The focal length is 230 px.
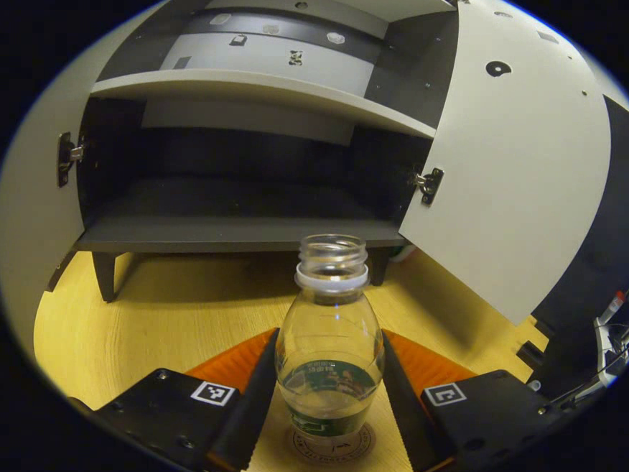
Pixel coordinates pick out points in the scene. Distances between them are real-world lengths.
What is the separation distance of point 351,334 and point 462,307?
14.21 inches

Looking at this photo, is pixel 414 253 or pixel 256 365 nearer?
pixel 256 365

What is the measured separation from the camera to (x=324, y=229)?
0.948ft

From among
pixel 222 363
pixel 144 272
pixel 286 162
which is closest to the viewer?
pixel 222 363

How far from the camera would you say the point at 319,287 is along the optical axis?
106 millimetres

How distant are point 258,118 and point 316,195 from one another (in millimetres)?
213

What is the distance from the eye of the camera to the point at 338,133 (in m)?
0.464

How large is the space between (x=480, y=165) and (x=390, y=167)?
17.9 cm

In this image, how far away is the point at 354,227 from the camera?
1.029ft

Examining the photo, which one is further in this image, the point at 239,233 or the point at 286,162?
the point at 286,162

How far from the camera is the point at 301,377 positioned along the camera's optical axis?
3.99 inches

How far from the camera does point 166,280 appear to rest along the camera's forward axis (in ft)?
0.947

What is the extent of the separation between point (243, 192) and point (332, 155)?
0.238 m

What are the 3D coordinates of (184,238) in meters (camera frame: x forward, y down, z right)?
(0.212, 0.002, -0.135)

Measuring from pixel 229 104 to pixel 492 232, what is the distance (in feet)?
1.578

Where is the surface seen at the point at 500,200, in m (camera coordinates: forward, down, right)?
(0.187, -0.046, 0.200)

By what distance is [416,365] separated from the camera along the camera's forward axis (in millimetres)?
93

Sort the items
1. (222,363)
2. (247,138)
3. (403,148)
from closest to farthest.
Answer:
(222,363) → (403,148) → (247,138)

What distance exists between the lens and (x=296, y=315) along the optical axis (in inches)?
4.49

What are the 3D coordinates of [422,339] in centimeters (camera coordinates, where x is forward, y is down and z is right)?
(27.0, 16.7, 15.1)

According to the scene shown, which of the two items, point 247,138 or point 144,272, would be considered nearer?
point 144,272

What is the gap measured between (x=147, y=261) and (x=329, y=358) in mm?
357

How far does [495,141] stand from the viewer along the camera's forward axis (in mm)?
182
